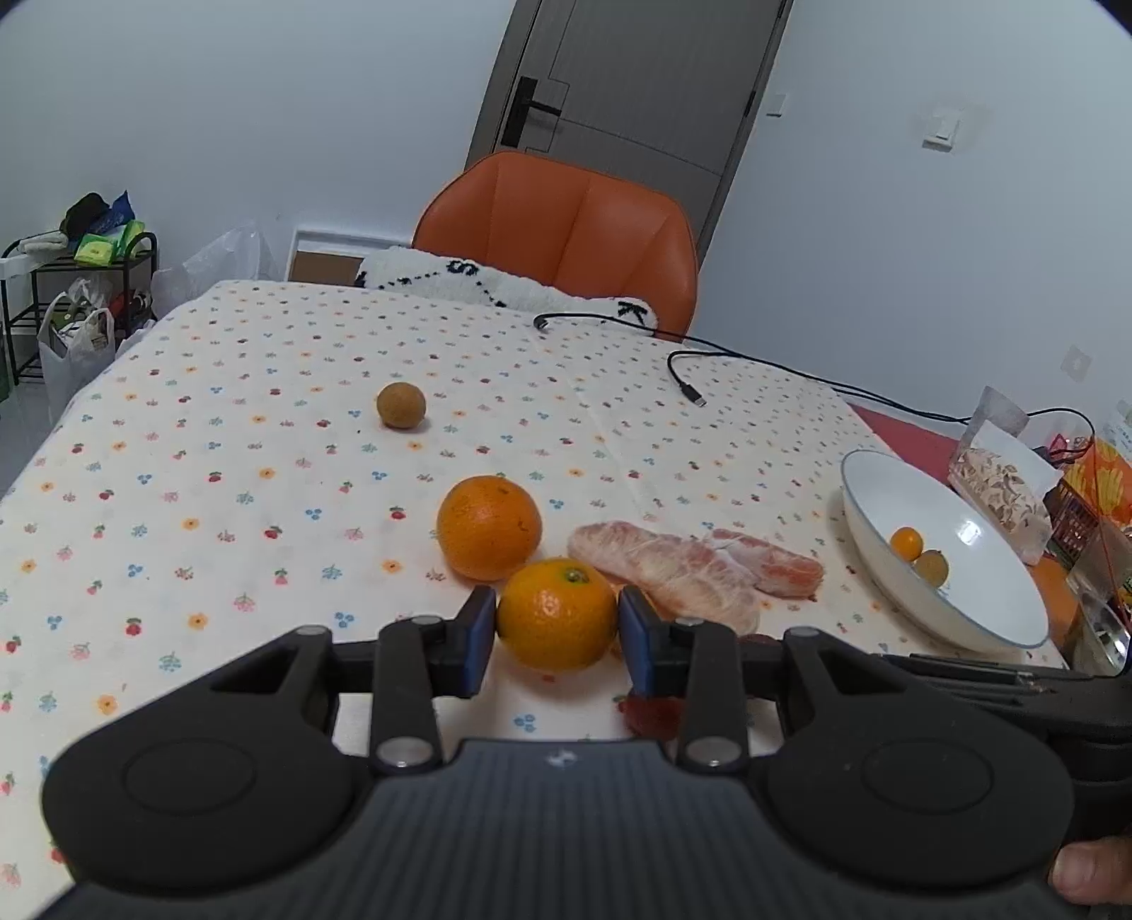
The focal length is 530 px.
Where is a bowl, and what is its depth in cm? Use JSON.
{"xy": [988, 605], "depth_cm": 29.1}
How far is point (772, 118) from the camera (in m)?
1.362
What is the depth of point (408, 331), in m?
0.394
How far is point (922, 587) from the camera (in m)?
0.230
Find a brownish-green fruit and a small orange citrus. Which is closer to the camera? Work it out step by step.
Brownish-green fruit: pixel (398, 404), depth ≈ 27.1 cm
Small orange citrus: pixel (556, 618), depth ≈ 13.9 cm
Comparison: 13.9 < 27.1
Answer: small orange citrus
